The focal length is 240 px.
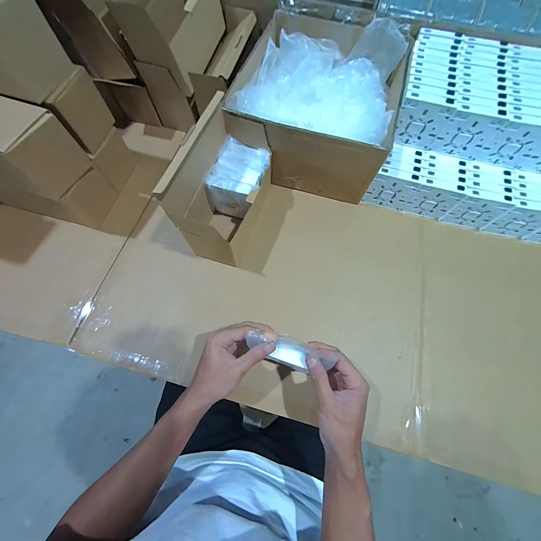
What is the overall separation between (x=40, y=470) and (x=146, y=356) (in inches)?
44.17

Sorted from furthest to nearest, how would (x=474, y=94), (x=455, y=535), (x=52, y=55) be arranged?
(x=455, y=535) > (x=474, y=94) > (x=52, y=55)

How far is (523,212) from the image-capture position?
1.507ft

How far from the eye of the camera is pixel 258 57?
1.628ft

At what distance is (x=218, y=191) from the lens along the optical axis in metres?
0.446

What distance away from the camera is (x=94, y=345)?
0.409 metres

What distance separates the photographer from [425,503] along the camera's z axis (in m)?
0.969

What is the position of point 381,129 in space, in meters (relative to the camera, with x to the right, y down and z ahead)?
(0.201, -0.256, 0.439)

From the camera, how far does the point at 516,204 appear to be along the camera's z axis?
451 millimetres

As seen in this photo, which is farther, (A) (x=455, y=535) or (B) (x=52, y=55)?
(A) (x=455, y=535)

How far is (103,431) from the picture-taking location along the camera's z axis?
102.7 cm

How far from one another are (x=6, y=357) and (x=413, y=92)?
71.04 inches

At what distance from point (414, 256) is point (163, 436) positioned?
1.776ft

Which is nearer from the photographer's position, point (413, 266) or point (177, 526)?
point (177, 526)

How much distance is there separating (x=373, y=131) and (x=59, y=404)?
1488 millimetres

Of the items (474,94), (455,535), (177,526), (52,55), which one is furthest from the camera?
(455,535)

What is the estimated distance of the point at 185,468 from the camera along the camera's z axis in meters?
0.403

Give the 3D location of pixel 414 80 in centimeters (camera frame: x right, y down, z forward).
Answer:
(25.8, -34.1, 43.3)

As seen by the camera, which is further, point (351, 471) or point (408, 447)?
point (408, 447)

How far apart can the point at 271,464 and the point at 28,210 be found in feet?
2.409

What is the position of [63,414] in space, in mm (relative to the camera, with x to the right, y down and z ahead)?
(-872, 607, 1016)

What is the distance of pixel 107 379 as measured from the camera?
1.072m

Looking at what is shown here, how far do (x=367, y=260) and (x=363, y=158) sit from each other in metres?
0.189
